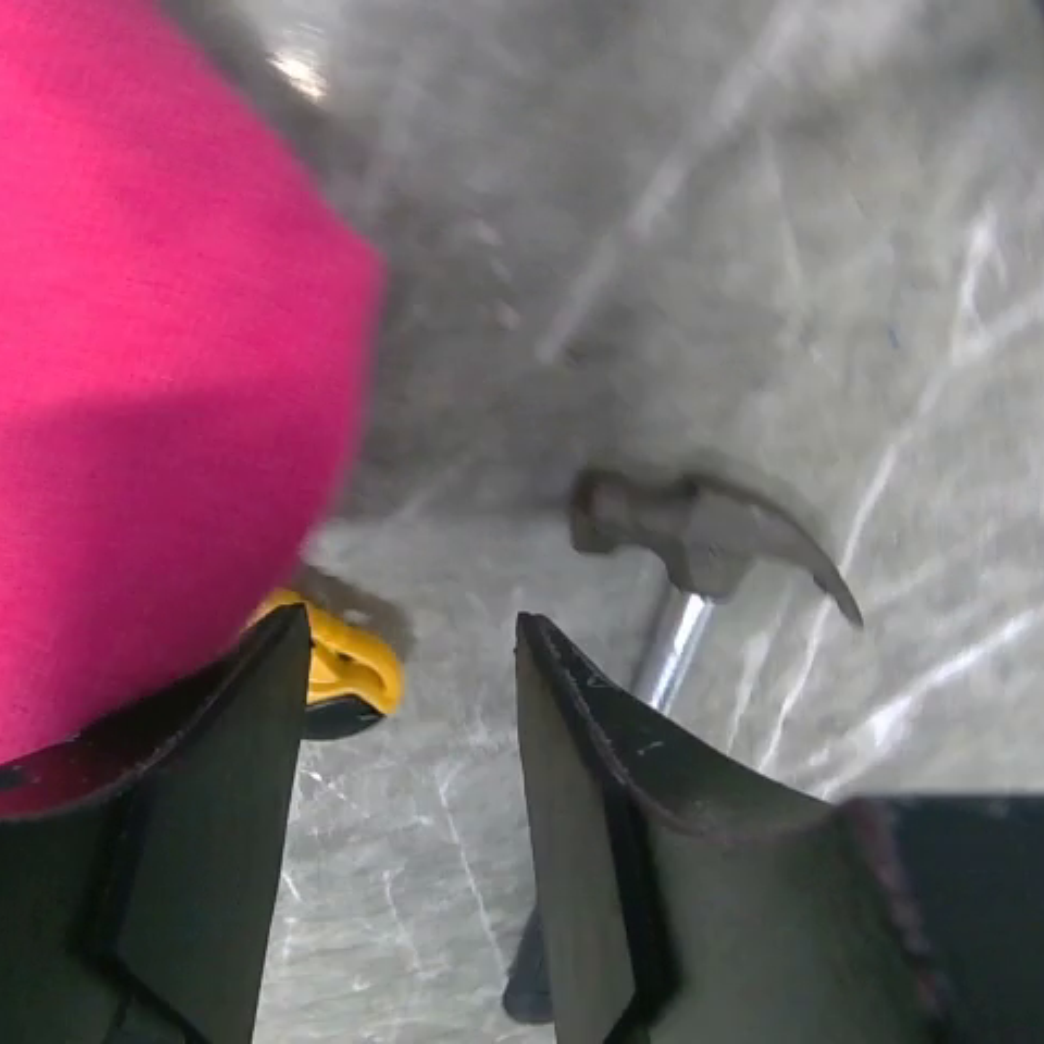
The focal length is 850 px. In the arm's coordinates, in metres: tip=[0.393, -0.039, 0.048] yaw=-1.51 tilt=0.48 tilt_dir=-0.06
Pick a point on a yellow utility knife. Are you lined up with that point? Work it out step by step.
Yellow utility knife: at (353, 679)
Spot straight below the gripper: (408, 542)
Gap right in the image ≈ -0.012 m
Gap up in the image ≈ -0.026 m
Image right, in the arm's axes = (cos(yaw), sin(yaw)) = (cos(-1.51), sin(-1.51)) = (0.061, -0.998)
Image up, in the arm's axes = (-sin(yaw), cos(yaw)) = (0.998, 0.061)
Move = gap right × image right + gap up × image up = -0.012 × (0.061, -0.998) + (-0.026) × (0.998, 0.061) = (-0.027, 0.010) m
Target = tip + move = (0.393, -0.039) + (-0.027, 0.010) = (0.366, -0.029) m
Distance to move = √((-0.027)² + 0.010²) = 0.029 m
Lined up (within 0.02 m)? 0.029 ≥ 0.02, so no
